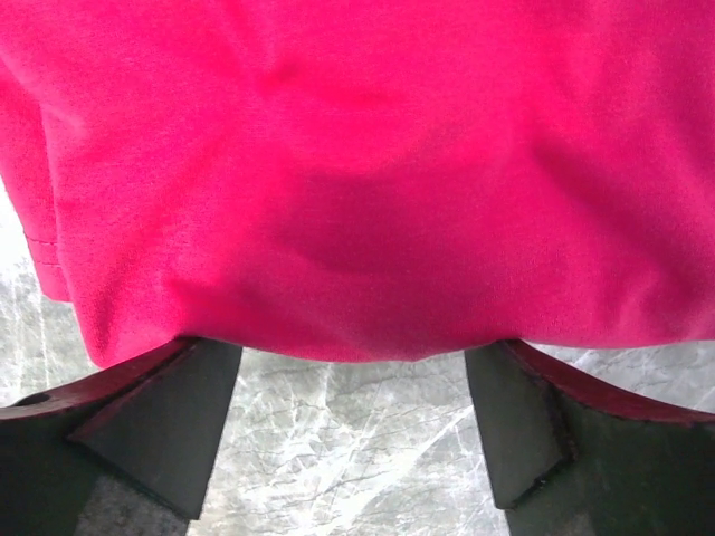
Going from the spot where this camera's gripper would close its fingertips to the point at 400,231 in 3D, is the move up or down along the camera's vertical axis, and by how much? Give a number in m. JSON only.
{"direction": "up", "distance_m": 0.027}

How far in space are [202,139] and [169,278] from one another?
0.127ft

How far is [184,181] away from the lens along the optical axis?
11.2 cm

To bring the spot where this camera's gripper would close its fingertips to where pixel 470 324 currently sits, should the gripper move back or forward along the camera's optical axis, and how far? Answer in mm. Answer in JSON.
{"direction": "back", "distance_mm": 23}

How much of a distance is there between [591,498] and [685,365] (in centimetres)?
13.7

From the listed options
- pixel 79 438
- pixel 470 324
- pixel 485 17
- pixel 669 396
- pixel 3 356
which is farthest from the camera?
pixel 669 396

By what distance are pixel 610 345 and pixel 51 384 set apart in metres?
0.197

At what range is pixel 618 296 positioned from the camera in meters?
0.127

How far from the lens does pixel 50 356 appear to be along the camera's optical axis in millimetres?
156

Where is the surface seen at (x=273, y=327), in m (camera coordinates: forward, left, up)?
(0.124, 0.026, -0.017)

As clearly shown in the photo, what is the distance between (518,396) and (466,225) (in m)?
0.046

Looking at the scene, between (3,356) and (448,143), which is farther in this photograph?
(3,356)

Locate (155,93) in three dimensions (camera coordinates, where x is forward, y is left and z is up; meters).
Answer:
(0.103, 0.050, 0.041)

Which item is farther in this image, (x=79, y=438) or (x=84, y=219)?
(x=84, y=219)

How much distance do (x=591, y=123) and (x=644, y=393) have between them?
0.399ft

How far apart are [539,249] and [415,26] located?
65 mm

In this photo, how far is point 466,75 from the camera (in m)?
0.105

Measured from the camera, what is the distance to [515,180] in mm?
115

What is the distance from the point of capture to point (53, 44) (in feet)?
0.317

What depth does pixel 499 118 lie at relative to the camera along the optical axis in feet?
0.359

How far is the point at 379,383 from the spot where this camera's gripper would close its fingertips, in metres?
0.033

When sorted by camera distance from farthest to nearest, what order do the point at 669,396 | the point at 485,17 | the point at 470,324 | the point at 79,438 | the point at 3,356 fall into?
the point at 669,396
the point at 3,356
the point at 470,324
the point at 485,17
the point at 79,438

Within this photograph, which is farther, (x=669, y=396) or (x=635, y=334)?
(x=669, y=396)

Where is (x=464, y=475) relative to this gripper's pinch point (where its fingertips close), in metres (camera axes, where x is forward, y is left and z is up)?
(0.046, -0.049, -0.075)

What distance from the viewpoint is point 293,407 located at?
0.563 ft

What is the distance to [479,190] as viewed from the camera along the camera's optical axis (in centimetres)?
11.4

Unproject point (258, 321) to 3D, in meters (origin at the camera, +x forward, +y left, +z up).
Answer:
(0.123, 0.030, -0.015)
